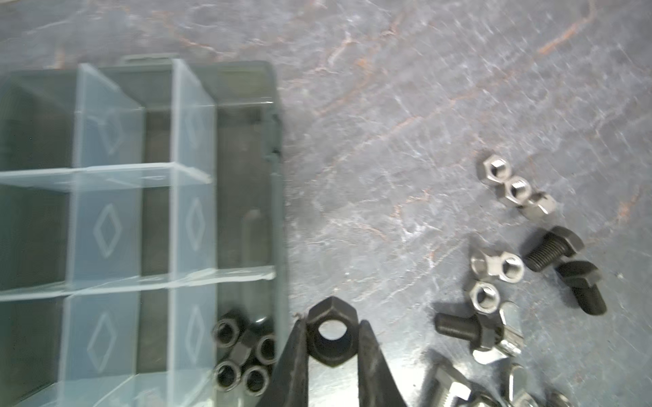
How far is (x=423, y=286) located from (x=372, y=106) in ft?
0.528

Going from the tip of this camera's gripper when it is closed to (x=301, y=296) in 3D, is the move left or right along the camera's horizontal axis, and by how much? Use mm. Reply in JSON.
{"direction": "left", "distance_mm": 25}

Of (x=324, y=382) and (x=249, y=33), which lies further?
(x=249, y=33)

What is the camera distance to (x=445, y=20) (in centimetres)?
22.9

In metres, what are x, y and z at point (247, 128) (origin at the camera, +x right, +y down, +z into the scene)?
(-0.077, -0.062, 0.208)

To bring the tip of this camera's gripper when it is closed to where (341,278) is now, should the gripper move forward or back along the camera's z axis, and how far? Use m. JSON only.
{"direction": "forward", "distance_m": 0.102}

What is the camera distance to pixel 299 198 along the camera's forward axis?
0.668ft

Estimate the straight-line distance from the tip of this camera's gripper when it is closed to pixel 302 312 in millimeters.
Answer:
107

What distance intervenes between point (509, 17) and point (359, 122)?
0.188 metres

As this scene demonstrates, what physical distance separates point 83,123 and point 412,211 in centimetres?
25.6

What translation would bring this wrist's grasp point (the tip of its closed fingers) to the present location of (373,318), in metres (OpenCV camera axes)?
(0.035, 0.043, 0.099)

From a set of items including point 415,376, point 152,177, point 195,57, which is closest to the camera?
point 152,177

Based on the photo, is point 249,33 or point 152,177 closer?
point 152,177

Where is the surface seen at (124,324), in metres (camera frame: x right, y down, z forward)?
(-0.159, 0.088, 0.173)

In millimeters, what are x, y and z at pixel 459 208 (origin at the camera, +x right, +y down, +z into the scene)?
(117, 6, 208)

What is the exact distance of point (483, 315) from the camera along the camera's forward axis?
0.187 meters

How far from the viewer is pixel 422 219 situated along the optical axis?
206 mm

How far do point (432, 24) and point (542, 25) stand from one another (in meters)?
0.114

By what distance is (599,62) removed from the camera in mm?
230

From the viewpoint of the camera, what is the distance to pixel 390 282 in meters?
0.198

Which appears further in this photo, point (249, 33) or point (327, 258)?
point (249, 33)

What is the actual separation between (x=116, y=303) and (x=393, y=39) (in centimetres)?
31.7

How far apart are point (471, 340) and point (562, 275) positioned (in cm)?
9.9

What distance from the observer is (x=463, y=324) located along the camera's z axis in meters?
0.183

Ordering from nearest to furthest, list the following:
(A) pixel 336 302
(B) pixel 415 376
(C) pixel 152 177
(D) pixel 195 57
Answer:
(A) pixel 336 302 < (C) pixel 152 177 < (B) pixel 415 376 < (D) pixel 195 57

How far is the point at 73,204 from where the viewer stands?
0.148m

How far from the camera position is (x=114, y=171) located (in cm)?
15.1
